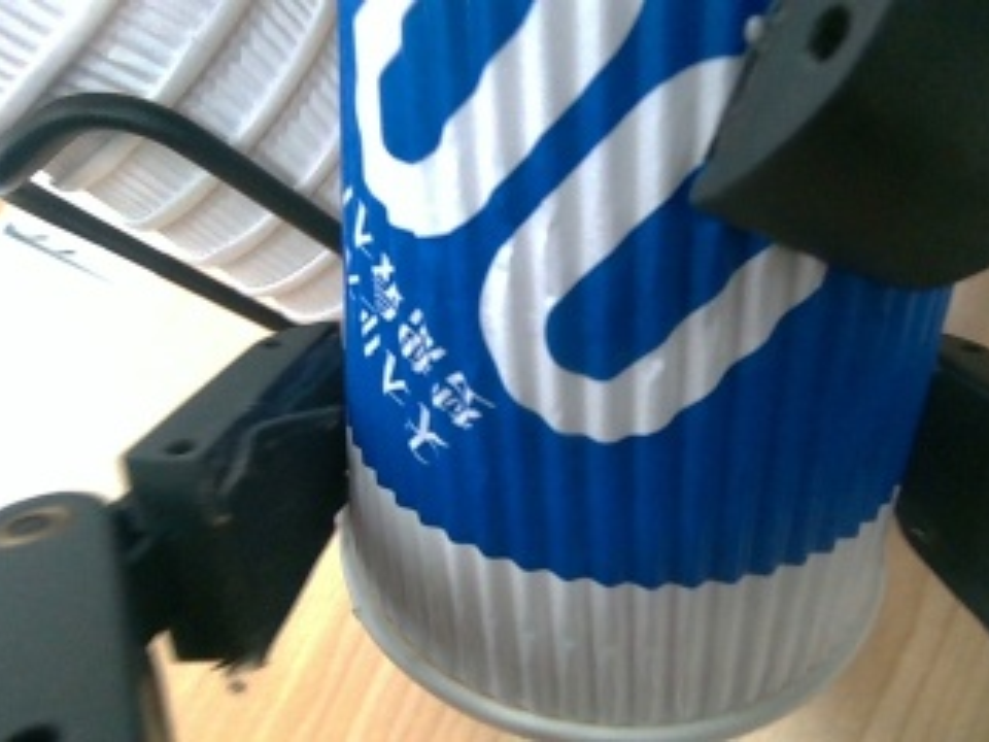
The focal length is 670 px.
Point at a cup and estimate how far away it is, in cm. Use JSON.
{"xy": [613, 384], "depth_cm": 6.1}
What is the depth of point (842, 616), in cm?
8.1
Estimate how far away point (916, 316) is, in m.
0.064
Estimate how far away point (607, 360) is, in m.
0.060
